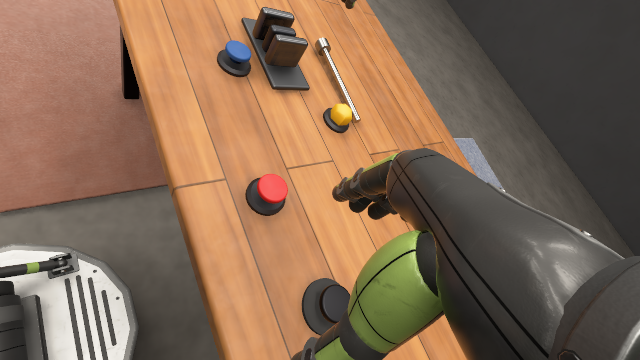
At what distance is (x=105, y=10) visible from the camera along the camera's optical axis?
1.426m

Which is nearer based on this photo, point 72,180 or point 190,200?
point 190,200

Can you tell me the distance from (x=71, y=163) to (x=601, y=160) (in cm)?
567.1

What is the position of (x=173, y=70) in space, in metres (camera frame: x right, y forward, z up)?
(-0.289, 0.562, 0.216)

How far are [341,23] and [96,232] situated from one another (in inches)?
45.01

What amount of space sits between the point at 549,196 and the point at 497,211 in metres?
4.165

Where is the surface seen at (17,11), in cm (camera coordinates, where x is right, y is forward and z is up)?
(-128.2, 120.5, 71.4)

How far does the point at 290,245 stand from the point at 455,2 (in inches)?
241.99

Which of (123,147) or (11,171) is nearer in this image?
(11,171)

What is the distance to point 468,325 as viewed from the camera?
2.79 inches

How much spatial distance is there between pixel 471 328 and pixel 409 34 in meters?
3.975

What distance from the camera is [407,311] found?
0.093m

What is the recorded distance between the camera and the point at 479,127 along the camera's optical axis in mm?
3212

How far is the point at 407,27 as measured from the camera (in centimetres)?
353.1

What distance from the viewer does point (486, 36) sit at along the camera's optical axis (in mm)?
4799

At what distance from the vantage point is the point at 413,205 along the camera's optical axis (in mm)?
108

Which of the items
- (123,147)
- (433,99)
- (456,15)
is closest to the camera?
(123,147)

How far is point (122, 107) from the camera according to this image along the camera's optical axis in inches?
48.90

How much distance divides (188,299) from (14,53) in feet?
3.899

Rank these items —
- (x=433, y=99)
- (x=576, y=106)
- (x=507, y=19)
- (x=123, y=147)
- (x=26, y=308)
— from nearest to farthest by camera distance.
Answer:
(x=26, y=308)
(x=123, y=147)
(x=433, y=99)
(x=576, y=106)
(x=507, y=19)

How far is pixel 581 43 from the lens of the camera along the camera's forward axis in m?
3.935

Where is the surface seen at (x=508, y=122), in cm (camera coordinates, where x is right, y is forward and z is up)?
(251.4, 379.4, 76.7)

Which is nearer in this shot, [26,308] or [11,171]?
[26,308]
